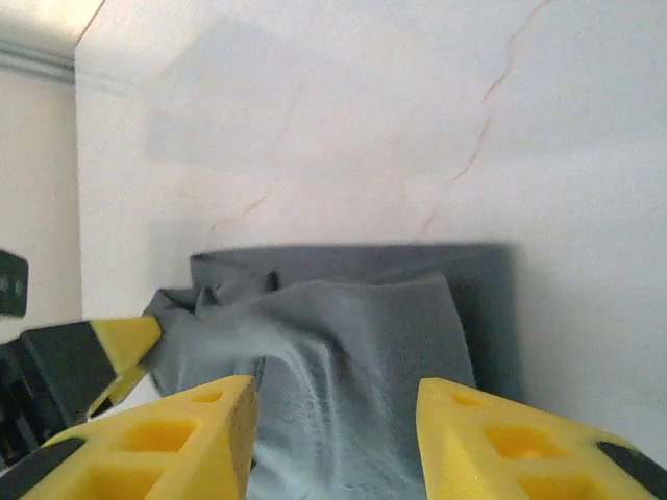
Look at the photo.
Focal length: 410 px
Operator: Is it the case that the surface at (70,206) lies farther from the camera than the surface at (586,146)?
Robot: yes
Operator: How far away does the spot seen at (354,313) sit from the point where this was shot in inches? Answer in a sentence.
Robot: It's roughly 6 inches from the lens.
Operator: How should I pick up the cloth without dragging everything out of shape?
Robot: Pinch it gently by an edge or corner and lift slowly so the folds can fall loose.
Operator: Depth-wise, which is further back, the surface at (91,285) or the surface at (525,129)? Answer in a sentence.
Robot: It would be the surface at (91,285).
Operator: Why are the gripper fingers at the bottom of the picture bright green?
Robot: They're yellow, not green.
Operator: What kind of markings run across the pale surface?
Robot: Thin, reddish-brown lines wander across it like the veins in marble.
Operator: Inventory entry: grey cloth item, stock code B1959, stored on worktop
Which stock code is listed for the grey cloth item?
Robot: The stock code listed is B1959.
